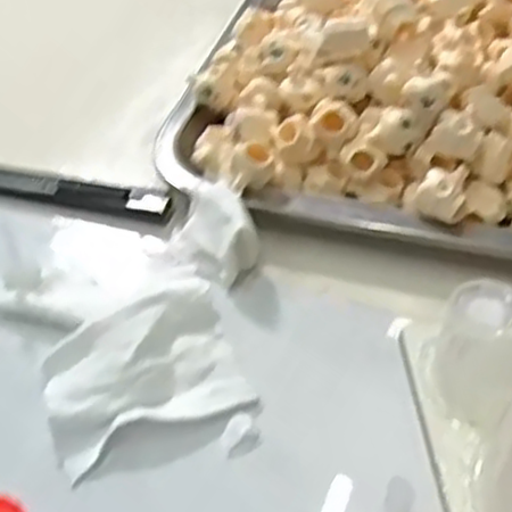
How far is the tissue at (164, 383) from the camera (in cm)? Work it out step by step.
Endpoints: (48, 420), (230, 342)
True span ≈ 7.4 cm
Span in pixels = √((230 − 48)² + (420 − 342)²) = 198 px
Focal length ≈ 820 px
Distance from the camera = focal length × true span ÷ span in pixels = 820 × 7.4 ÷ 198 = 30.6 cm
